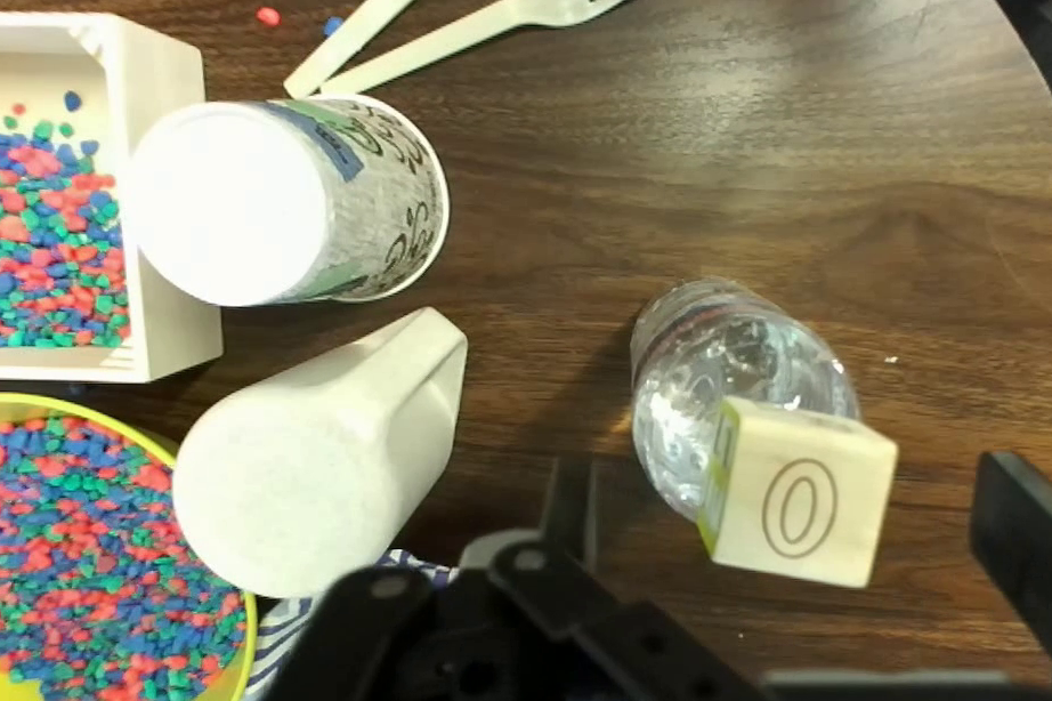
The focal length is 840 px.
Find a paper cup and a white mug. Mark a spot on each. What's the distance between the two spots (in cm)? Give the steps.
Paper cup: at (388, 199), depth: about 30.6 cm
White mug: at (322, 460), depth: about 28.5 cm
Difference across the image: about 9.5 cm
Depth difference = 30.6 - 28.5 = 2.1 cm
Distance = sqrt(difference across the image^2 + depth difference^2) = sqrt(9.5^2 + 2.1^2) = 9.7 cm
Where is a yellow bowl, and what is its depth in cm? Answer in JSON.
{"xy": [70, 610], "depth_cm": 38.6}
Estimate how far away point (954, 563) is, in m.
0.407
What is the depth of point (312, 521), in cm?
29.1
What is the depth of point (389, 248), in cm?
32.0
